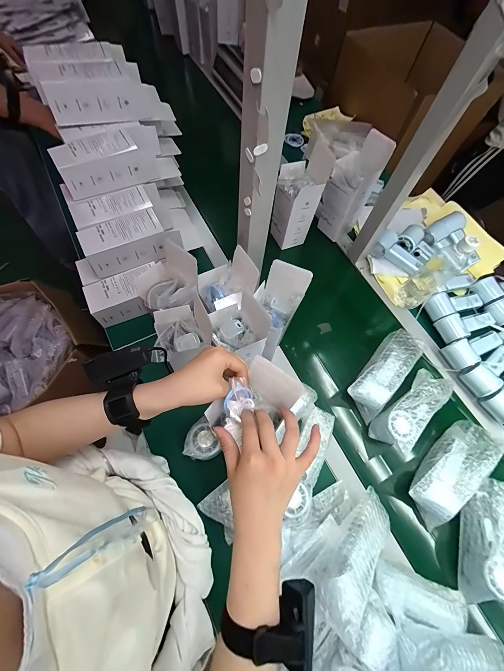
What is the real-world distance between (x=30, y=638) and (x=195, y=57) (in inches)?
62.14

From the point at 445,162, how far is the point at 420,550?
4.204ft

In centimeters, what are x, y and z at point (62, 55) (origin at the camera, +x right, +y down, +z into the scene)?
(-38.1, -56.2, 56.4)

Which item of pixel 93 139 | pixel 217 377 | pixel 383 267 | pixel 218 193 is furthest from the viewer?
pixel 218 193

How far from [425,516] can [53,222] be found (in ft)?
5.208

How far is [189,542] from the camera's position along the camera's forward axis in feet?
1.282

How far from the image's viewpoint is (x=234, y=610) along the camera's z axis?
0.873 feet

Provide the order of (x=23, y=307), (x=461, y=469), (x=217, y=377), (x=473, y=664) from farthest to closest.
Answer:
1. (x=23, y=307)
2. (x=461, y=469)
3. (x=473, y=664)
4. (x=217, y=377)

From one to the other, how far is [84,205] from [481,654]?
1032mm

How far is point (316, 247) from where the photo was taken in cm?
85.2

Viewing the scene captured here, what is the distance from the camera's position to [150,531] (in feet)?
1.161

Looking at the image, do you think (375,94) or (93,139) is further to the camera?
(375,94)

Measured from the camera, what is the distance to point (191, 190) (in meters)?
1.605

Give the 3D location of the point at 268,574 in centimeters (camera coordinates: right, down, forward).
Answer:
(1.6, 23.3, 27.5)

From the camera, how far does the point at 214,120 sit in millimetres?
1252

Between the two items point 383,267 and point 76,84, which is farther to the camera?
point 383,267

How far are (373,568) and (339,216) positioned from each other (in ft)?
2.388

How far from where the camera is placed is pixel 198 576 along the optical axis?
37.9cm

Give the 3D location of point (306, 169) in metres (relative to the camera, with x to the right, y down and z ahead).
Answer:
(0.125, -0.378, 0.639)

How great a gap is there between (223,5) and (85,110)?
2.189 feet

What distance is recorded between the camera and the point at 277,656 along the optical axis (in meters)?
0.253

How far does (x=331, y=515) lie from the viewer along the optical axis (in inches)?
18.87

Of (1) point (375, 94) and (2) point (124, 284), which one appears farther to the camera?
(1) point (375, 94)
